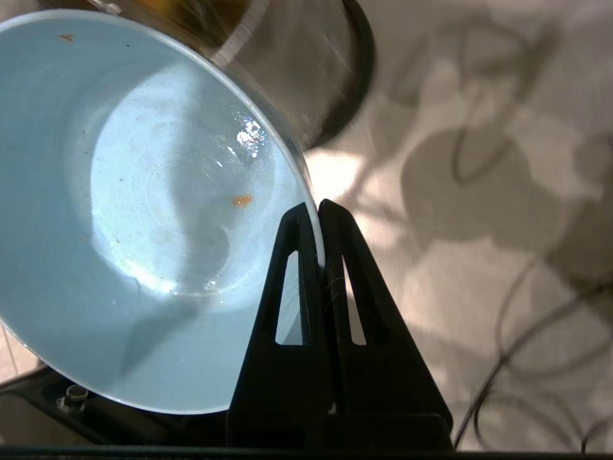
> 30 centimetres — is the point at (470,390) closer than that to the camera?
Nope
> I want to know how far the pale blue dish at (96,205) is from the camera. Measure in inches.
Somewhere near 6.5 inches.
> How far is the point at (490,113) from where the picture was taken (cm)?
The point at (490,113) sits about 49.8 centimetres away.
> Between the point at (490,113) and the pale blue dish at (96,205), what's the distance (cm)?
About 46.9 centimetres, straight-line.
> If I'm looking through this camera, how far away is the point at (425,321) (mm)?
541 millimetres.
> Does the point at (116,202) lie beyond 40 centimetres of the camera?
Nope
